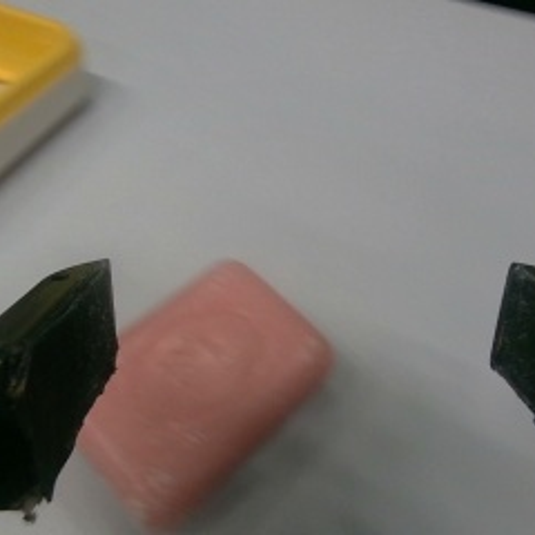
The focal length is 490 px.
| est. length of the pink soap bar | 7.2cm. |
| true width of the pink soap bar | 5.1cm. |
